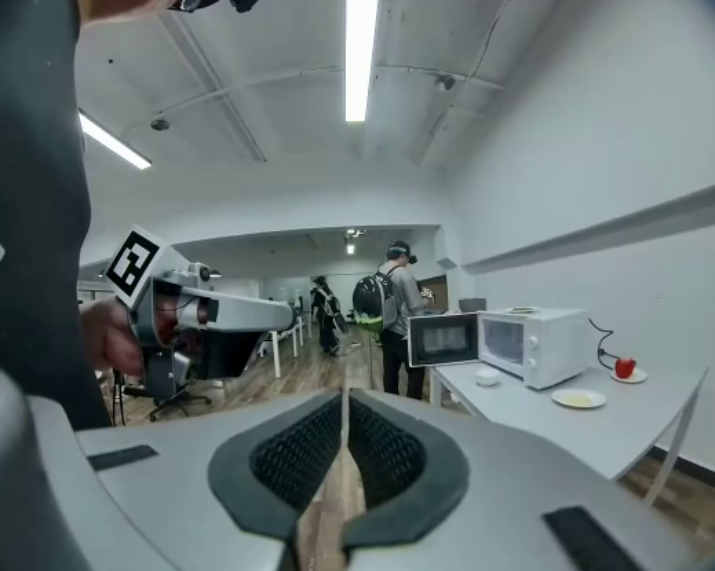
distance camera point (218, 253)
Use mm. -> The depth is 4479 mm.
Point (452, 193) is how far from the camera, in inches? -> Its depth is about 113.1 in.
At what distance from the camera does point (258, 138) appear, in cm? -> Close to 249.4 cm.
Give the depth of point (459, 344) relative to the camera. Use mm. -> That's 972 mm.
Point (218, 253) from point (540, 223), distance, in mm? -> 5831 mm
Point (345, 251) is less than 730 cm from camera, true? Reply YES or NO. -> YES
